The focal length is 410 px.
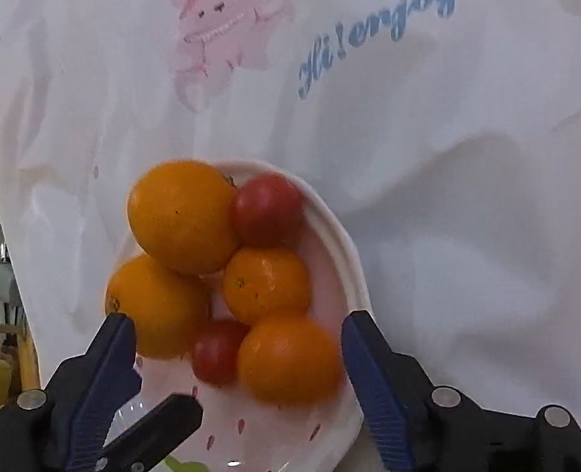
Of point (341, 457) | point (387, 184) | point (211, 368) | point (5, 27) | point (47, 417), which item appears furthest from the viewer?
point (5, 27)

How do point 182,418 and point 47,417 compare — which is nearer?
point 47,417

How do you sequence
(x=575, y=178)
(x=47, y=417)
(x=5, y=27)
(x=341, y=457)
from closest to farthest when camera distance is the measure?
(x=47, y=417) → (x=575, y=178) → (x=341, y=457) → (x=5, y=27)

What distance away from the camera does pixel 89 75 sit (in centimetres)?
33.8

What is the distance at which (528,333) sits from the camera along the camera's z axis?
121mm

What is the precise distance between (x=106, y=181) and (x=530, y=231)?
0.941ft

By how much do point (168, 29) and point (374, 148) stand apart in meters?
0.212

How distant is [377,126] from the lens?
166 mm

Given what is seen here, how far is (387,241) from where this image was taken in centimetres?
16.4

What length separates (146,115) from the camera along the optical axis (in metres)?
0.278

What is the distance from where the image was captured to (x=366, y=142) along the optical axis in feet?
0.557

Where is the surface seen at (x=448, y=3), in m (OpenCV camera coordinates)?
(0.073, -0.100, 0.148)

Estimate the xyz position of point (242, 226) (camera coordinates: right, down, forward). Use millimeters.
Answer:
(-21, -4, 180)

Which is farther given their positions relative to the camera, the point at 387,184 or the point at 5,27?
the point at 5,27

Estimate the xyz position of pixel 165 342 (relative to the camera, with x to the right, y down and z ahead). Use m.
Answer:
(-0.066, 0.058, 0.204)

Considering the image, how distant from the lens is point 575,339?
11.1cm

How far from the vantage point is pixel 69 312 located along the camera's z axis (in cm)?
29.9

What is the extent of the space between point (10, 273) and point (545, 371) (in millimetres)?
2036

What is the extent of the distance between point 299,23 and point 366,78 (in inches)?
2.49

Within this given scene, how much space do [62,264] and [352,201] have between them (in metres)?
0.273

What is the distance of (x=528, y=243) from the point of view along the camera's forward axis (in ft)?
0.409

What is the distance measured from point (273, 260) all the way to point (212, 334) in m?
0.053

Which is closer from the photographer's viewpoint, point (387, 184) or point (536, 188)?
point (536, 188)
